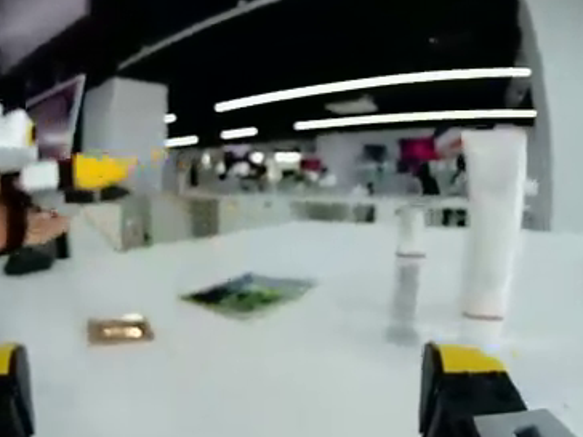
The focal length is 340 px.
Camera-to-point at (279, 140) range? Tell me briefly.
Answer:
That's 5.68 m.
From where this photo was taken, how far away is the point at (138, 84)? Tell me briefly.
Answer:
Looks like 4.08 m.
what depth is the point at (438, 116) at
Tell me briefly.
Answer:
4.77 m or so.
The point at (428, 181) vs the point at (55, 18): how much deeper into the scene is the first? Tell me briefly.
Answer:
The point at (428, 181) is 3.75 m farther back.
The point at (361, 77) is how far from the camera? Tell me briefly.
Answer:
That's 4.73 m.
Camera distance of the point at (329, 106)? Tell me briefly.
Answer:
Looks like 5.20 m.
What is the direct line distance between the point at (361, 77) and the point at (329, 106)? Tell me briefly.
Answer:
It's about 0.73 m.
